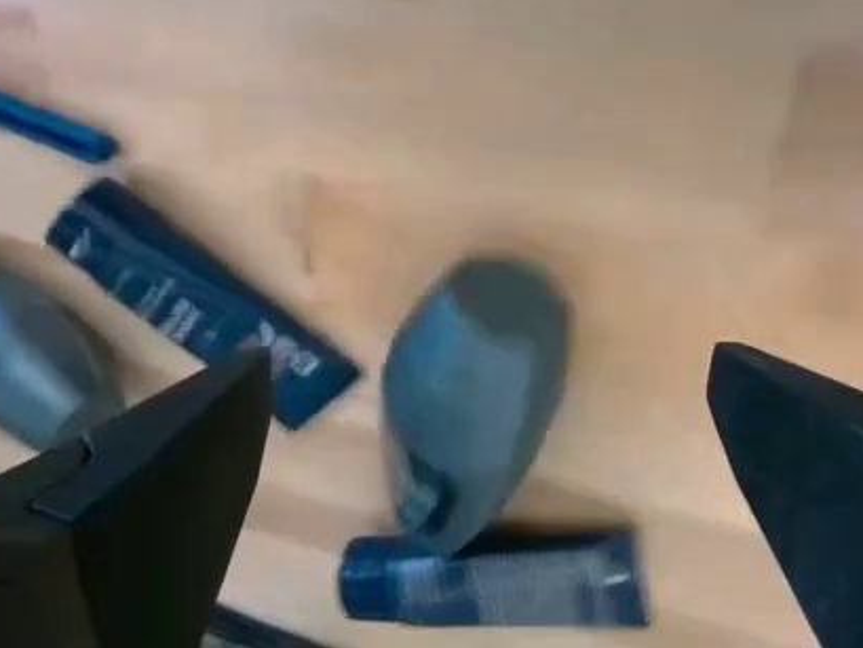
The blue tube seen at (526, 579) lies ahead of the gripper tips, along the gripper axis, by 0.08 m.
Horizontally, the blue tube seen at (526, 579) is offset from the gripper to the right.
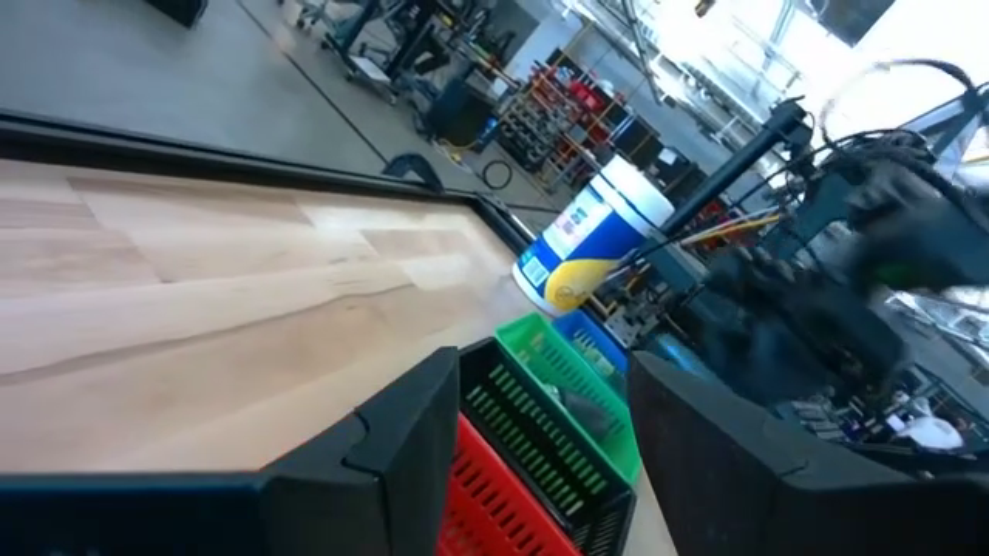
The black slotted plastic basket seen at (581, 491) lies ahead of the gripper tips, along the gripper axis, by 0.19 m.
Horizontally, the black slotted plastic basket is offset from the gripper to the right.
